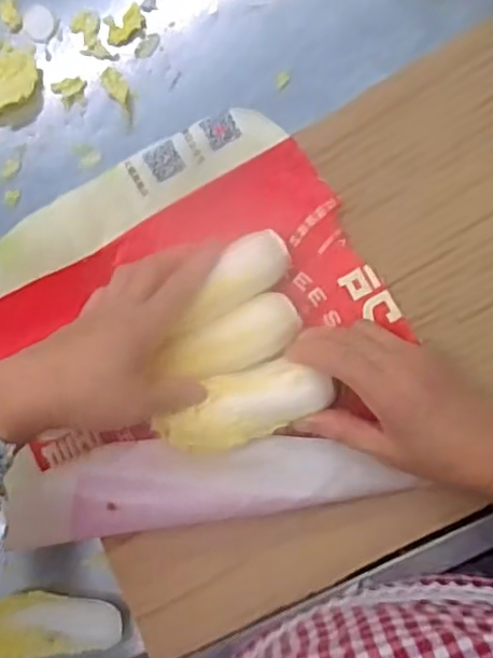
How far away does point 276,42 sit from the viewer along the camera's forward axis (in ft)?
1.679

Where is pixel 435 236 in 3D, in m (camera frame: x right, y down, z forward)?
(0.127, -0.063, 0.477)

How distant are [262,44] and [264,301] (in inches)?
8.14

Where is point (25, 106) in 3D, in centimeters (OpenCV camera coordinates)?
(-17.2, -17.3, 51.9)

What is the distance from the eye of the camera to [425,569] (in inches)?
17.37

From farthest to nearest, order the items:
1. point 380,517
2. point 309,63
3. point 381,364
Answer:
1. point 309,63
2. point 380,517
3. point 381,364

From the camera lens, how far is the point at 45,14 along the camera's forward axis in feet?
1.716

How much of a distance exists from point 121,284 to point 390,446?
19.0 centimetres

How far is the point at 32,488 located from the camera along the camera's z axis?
1.412ft

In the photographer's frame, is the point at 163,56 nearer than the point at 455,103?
No

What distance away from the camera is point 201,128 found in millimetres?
473

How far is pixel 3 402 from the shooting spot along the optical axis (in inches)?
13.34

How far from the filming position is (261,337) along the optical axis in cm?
43.9

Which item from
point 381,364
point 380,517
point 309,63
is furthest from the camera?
point 309,63

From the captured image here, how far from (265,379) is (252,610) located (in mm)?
150

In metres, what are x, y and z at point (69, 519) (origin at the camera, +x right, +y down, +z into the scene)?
(-0.111, 0.119, 0.425)

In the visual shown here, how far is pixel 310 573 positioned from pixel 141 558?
11.3 centimetres

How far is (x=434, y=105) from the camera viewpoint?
1.550 feet

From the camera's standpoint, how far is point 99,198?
467 mm

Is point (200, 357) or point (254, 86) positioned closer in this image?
point (200, 357)

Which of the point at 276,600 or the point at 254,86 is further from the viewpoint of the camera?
the point at 254,86

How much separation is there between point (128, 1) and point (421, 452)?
1.299 feet

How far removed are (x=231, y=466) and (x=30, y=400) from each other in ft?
0.477
